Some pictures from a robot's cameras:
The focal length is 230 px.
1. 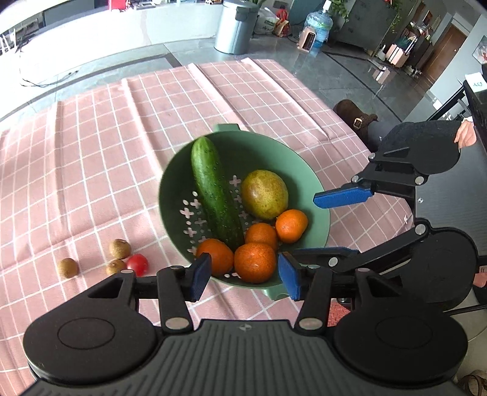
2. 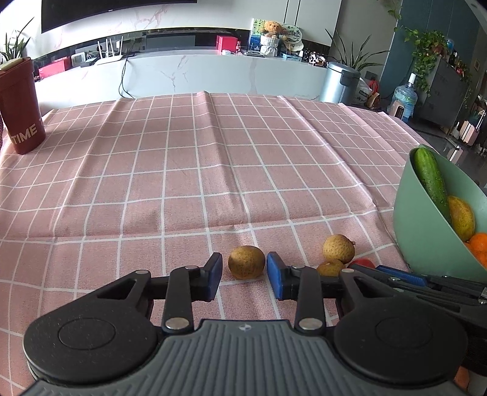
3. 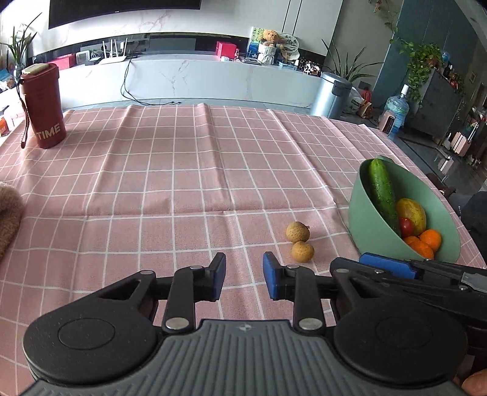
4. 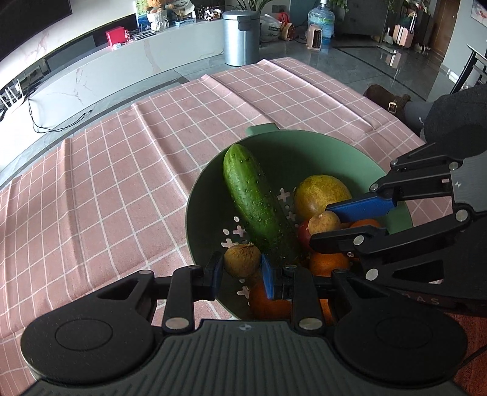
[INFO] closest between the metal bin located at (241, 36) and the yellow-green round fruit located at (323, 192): yellow-green round fruit
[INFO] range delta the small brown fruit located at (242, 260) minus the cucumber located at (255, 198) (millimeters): -38
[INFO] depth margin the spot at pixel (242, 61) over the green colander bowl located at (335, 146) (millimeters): 1113
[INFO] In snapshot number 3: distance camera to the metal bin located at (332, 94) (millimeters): 1415
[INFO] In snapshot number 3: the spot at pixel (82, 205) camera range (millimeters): 241
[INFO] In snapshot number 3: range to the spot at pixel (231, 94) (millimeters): 1585
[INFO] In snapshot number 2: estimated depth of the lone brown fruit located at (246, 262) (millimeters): 156
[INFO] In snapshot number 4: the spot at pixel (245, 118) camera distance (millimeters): 363
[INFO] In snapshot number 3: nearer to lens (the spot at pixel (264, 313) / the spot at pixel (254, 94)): spot at pixel (264, 313)
